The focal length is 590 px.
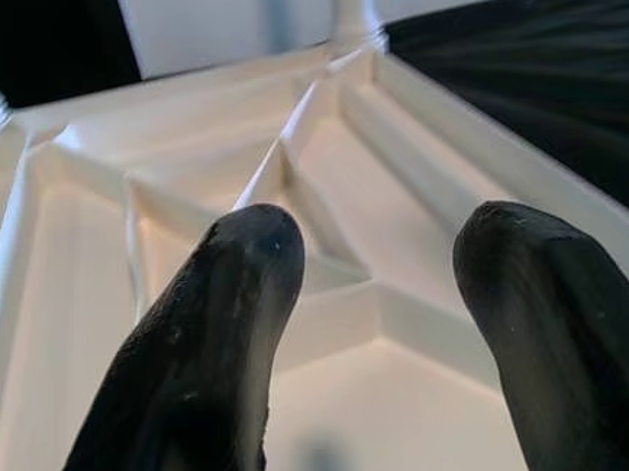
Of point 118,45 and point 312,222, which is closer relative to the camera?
point 312,222

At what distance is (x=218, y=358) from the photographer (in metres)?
0.064

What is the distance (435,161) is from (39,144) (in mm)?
297

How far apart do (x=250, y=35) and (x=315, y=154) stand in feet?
1.249

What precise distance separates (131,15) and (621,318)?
718 millimetres

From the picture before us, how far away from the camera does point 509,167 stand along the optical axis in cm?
34.2

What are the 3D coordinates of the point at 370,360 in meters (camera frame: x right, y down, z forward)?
(0.025, 0.053, 0.258)

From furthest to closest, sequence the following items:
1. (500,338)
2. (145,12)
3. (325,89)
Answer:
(145,12)
(325,89)
(500,338)

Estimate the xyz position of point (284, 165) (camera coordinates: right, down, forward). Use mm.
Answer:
(-19, -47, 392)

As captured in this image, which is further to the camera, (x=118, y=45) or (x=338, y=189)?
(x=118, y=45)

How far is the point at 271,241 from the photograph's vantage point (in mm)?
88

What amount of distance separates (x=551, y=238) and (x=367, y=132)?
0.362 m

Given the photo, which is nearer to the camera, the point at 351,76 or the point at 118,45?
the point at 351,76

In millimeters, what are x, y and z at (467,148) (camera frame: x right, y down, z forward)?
(100, -57, 378)

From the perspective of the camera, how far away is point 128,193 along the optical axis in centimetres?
37.6

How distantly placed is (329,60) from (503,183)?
25.6 cm

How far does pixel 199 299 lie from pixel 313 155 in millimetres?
355

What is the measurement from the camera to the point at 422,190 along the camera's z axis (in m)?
0.353

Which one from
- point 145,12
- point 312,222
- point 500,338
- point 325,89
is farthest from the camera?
point 145,12

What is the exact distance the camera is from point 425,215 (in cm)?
33.8

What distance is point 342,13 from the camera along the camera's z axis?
0.546 meters

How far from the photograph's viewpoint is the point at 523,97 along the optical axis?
473 millimetres

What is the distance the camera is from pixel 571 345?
0.216 ft
